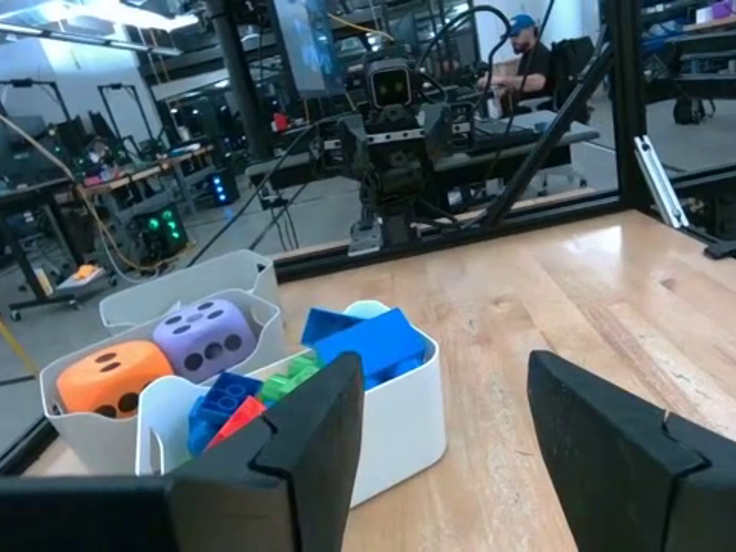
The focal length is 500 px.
I want to know the distance between the gripper fingertips and the blue brick at x=381, y=338. [m] Roughly is fine. Just the number. 0.22
